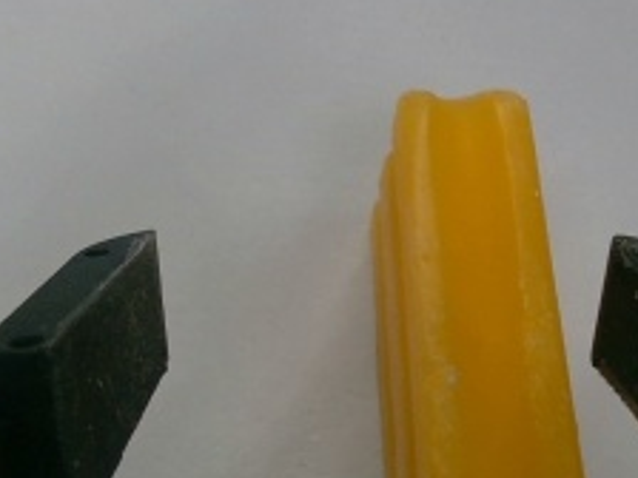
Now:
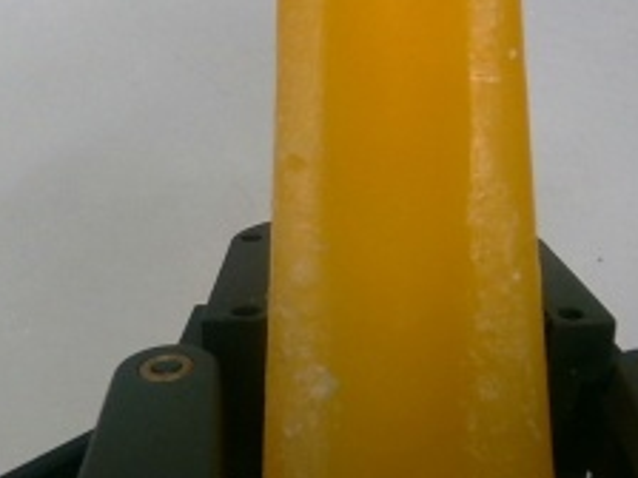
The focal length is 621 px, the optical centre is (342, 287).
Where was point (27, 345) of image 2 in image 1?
hidden
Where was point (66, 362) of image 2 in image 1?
hidden
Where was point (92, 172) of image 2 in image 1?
[61, 197]
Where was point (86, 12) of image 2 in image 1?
[50, 58]
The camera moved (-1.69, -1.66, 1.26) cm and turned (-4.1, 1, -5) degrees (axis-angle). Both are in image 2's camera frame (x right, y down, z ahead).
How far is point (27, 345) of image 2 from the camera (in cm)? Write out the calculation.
In image 1: hidden, so can't triangulate
Depth ~ 16.5 cm
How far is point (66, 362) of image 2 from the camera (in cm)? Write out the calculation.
In image 1: hidden, so can't triangulate
Depth ~ 16.5 cm
